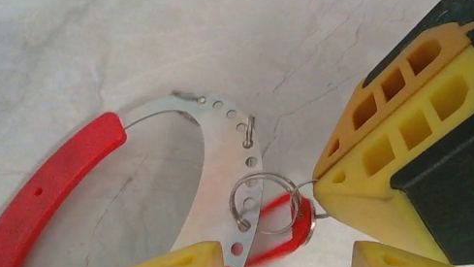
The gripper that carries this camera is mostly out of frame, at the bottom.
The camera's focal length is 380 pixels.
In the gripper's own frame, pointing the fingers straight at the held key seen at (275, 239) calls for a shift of 0.5 cm to the left and 5.2 cm down.
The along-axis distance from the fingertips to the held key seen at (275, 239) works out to 6.3 cm.
